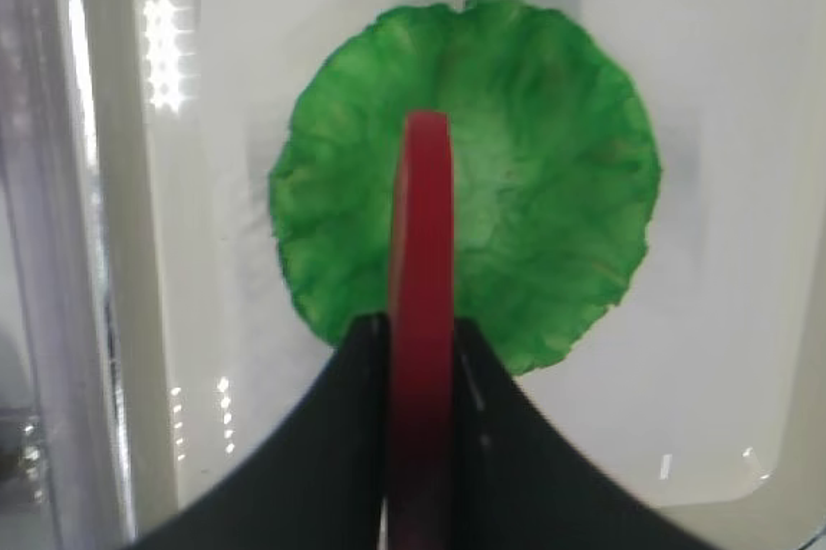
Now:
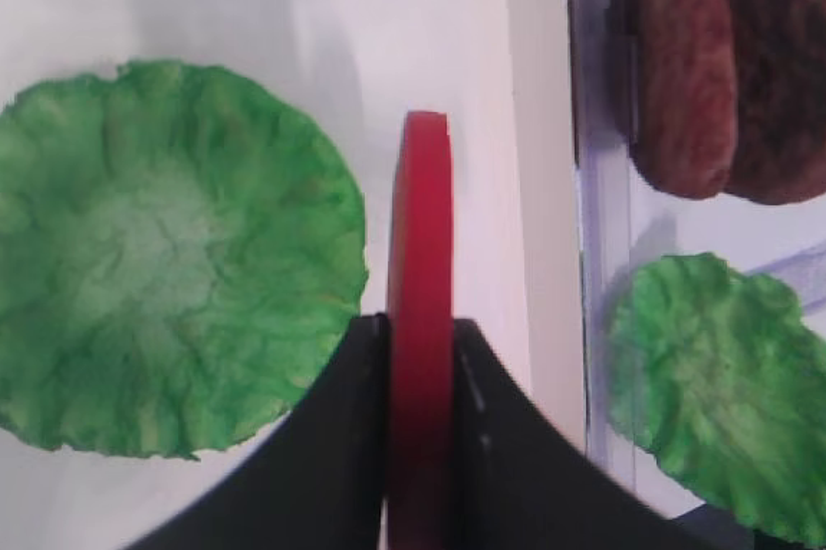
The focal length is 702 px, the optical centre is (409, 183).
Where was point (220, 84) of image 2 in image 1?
[551, 29]
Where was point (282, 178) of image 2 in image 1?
[584, 137]
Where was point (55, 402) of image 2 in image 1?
[345, 306]
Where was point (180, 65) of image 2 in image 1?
[519, 5]
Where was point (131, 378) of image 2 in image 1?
hidden
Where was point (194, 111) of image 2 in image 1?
[519, 56]
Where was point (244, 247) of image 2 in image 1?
[533, 199]
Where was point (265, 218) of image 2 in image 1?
[558, 174]
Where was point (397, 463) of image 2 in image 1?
on the gripper
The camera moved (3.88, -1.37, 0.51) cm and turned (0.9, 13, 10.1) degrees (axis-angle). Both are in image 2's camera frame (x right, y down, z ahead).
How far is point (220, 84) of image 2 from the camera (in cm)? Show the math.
Match in image 1: (551, 29)
Lens distortion: small
Without the rotation = (551, 29) rotated by (-0.9, -13, -10.1) degrees = (363, 35)
Shift in x = 363 - 220 = 143 px
Pixels from centre = 363 - 409 = -46 px
Depth = (focal length * move right - pixels from centre * move ahead) / shift = (702 * 3.88 - (-46) * 0.51) / 143 = (2723.76 - (-23.46)) / 143 = 2747.22 / 143 = 19.2 cm
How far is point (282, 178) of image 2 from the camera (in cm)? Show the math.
Match in image 1: (584, 137)
Lens distortion: small
Without the rotation = (584, 137) rotated by (-0.9, -13, -10.1) degrees = (413, 134)
Shift in x = 413 - 282 = 131 px
Pixels from centre = 413 - 409 = 4 px
Depth = (focal length * move right - pixels from centre * move ahead) / shift = (702 * 3.88 - 4 * 0.51) / 131 = (2723.76 - 2.04) / 131 = 2721.72 / 131 = 20.8 cm
